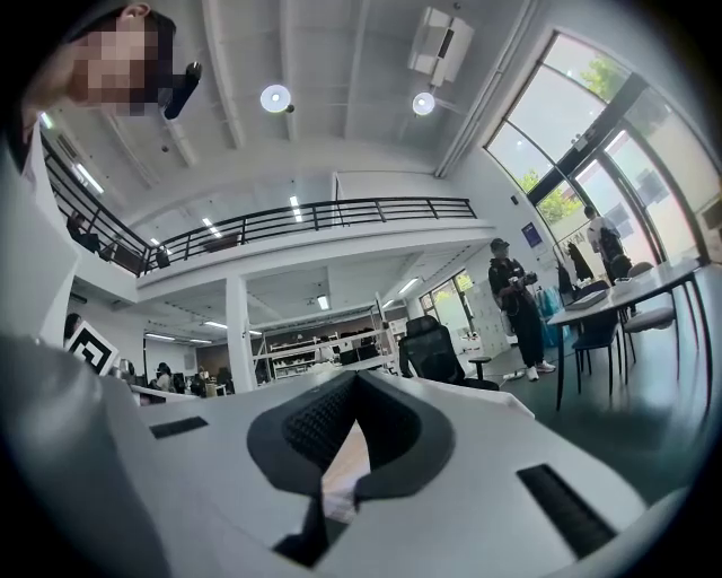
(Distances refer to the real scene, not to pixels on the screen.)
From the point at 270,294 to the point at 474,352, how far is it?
572.4 centimetres

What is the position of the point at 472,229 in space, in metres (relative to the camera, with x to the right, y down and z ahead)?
(2.389, -1.218, 3.132)

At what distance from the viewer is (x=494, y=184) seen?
2.912 meters

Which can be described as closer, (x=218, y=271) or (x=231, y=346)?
(x=231, y=346)

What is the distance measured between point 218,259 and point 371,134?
467.8cm

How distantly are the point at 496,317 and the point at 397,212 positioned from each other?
10.365 feet

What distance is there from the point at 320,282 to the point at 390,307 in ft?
10.226

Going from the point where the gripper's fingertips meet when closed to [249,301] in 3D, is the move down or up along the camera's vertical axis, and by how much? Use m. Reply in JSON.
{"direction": "down", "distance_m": 0.289}

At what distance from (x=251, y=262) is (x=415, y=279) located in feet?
12.494

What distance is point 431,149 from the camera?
418.1 centimetres

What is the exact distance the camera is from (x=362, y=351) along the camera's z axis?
9.702 ft

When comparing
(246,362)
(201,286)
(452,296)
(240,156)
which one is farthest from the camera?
(452,296)

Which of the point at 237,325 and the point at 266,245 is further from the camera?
the point at 266,245

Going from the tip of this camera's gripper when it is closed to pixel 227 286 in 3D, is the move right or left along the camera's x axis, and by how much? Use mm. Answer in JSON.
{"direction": "left", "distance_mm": 1929}

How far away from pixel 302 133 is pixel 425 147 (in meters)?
3.548

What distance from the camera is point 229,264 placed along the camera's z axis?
226.0cm

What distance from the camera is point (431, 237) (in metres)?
2.876

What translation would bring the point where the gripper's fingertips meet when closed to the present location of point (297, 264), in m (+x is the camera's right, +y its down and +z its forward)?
(-0.912, -0.386, 2.326)

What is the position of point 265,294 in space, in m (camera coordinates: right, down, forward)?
(-2.183, 0.160, 3.690)

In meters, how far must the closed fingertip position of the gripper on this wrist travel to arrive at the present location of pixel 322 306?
4.521

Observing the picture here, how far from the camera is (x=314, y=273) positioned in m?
3.426

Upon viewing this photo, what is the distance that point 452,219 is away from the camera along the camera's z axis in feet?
9.982

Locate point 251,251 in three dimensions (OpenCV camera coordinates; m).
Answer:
(-1.617, -0.539, 2.276)

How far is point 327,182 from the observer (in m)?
4.351

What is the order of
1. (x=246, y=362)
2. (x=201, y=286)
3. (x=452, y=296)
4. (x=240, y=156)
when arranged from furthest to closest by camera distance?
(x=452, y=296) > (x=240, y=156) > (x=201, y=286) > (x=246, y=362)

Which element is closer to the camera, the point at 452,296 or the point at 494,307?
the point at 494,307

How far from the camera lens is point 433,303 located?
5619mm
